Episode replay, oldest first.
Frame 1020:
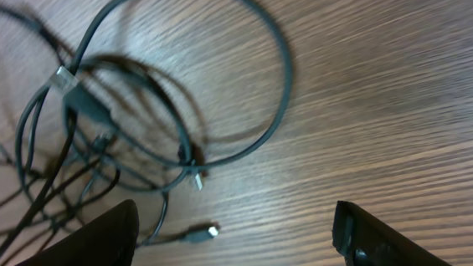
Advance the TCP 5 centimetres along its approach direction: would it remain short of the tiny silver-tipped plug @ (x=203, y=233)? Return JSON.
{"estimate": true}
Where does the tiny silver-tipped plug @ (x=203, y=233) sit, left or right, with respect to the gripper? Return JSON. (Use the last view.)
{"estimate": "left"}
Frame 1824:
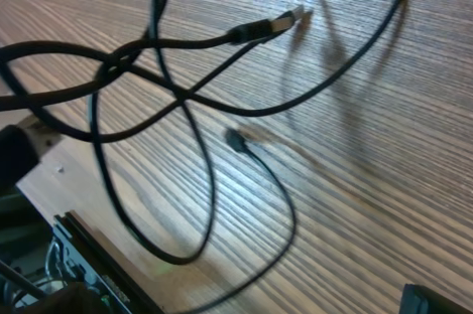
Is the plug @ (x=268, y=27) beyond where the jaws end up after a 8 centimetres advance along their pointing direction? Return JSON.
{"estimate": true}
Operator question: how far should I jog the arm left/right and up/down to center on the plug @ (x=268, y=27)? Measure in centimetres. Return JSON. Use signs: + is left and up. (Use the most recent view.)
{"left_cm": -1.0, "up_cm": 7.3}
